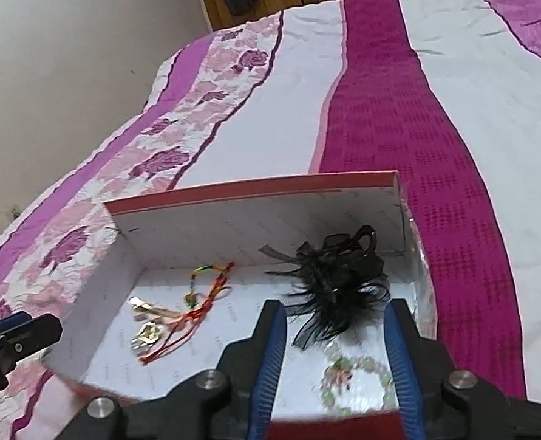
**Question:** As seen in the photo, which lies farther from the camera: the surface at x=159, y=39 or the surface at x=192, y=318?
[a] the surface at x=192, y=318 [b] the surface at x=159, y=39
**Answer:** b

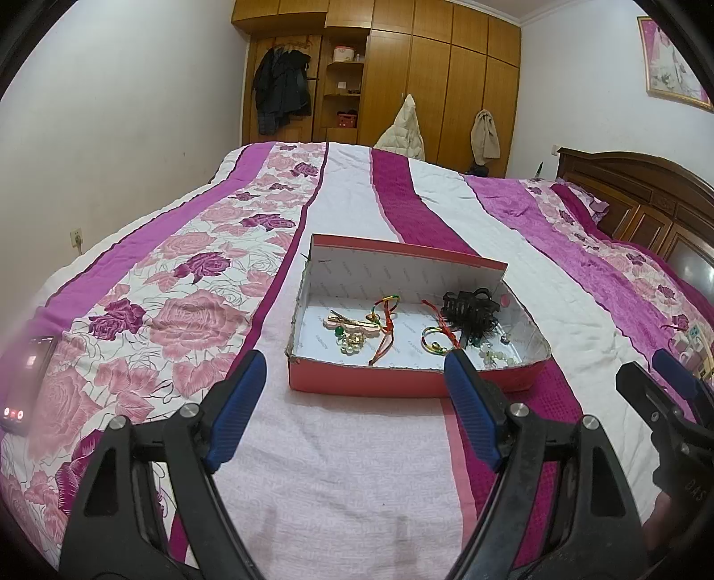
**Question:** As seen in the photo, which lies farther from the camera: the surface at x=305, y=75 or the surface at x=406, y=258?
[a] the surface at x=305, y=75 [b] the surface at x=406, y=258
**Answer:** a

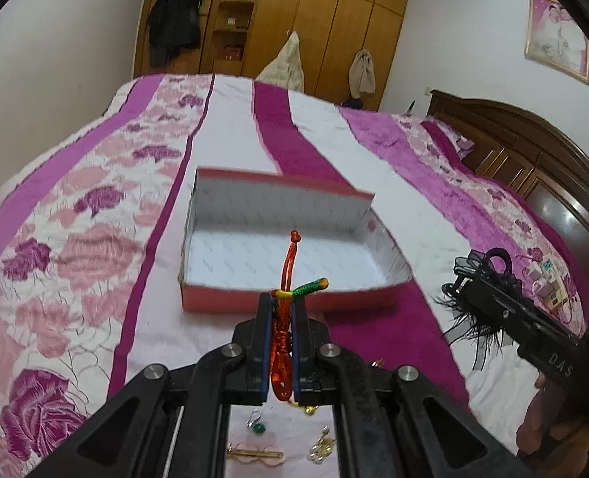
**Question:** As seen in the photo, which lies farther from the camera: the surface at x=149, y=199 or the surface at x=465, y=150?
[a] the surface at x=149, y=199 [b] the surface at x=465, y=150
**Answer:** b

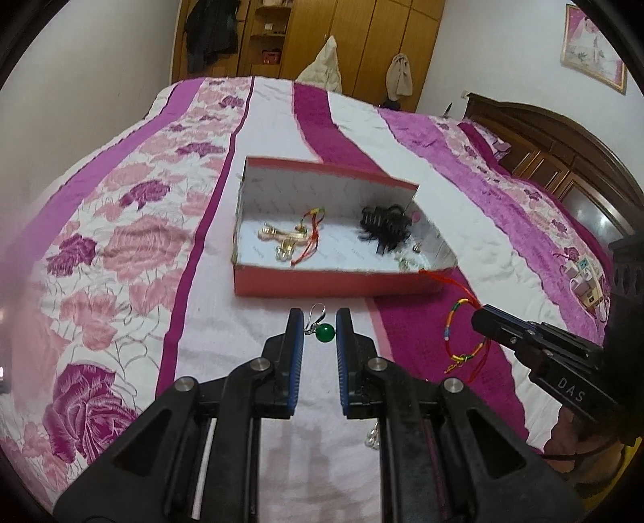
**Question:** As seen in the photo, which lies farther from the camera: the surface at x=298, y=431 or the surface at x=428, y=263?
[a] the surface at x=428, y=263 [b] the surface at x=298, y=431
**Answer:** a

